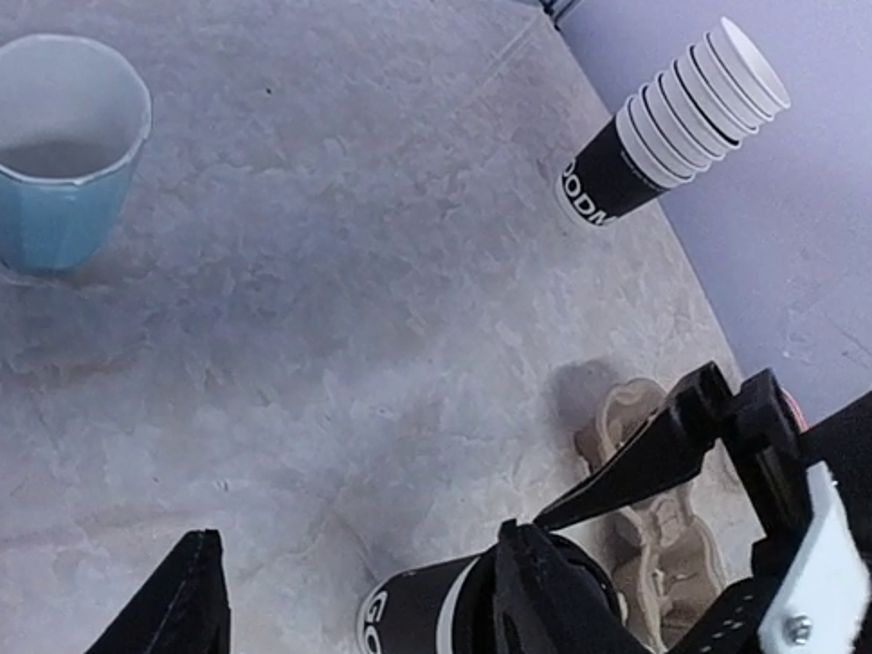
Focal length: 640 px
In the image, the sideways direction away from the light blue mug seen at column 45, row 154 for the gripper is right.
The light blue mug seen at column 45, row 154 is the target; the vertical direction the cup seen at column 415, row 620 needs to travel in the image is up.
The side of the image the light blue mug seen at column 45, row 154 must move toward to reach the cup seen at column 415, row 620 is the right.
